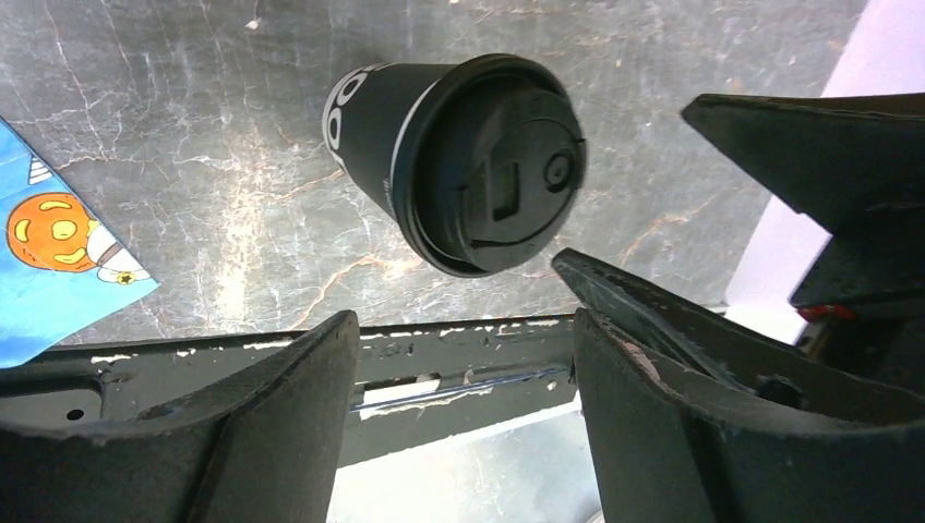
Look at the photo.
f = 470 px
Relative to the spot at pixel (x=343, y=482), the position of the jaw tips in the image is higher.
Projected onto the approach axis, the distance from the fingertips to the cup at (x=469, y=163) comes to 0.04 m.
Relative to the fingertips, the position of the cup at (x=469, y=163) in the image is higher.
